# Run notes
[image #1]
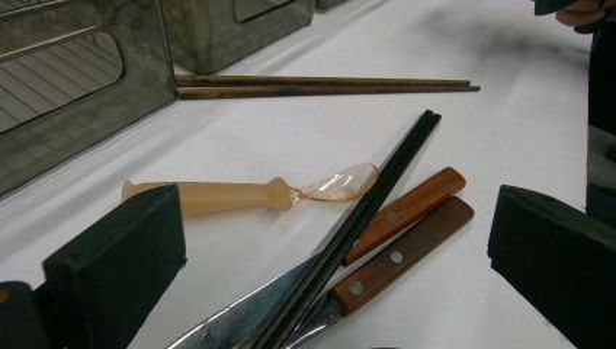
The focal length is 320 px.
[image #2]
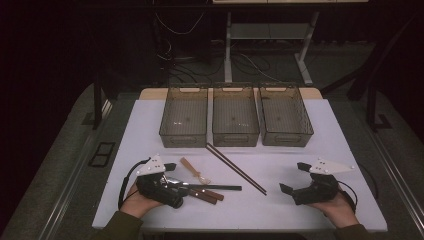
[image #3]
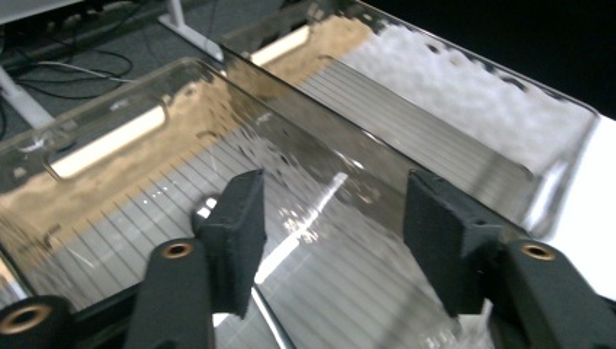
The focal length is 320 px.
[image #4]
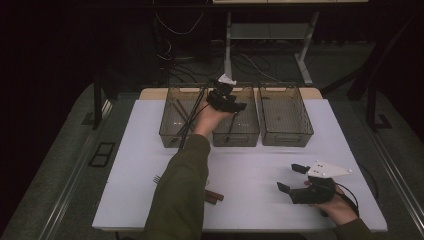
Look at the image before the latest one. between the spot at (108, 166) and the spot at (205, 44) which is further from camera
The spot at (205, 44)
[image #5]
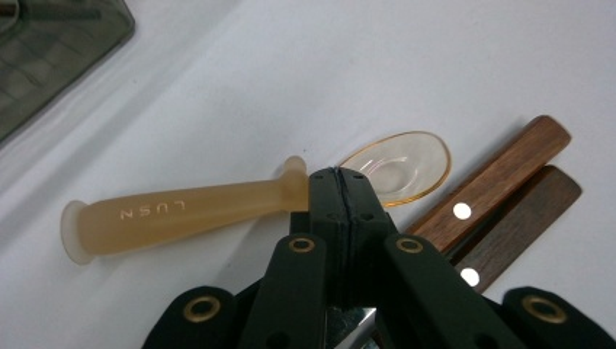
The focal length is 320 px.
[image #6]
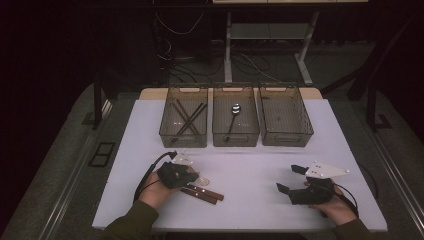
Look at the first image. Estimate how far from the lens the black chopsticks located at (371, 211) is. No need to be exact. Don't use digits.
Seven inches
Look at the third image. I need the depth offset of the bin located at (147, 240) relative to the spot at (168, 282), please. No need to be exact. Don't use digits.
Six inches
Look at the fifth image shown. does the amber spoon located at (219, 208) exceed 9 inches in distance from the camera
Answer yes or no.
No
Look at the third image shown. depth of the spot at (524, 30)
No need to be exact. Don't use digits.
Sixteen inches
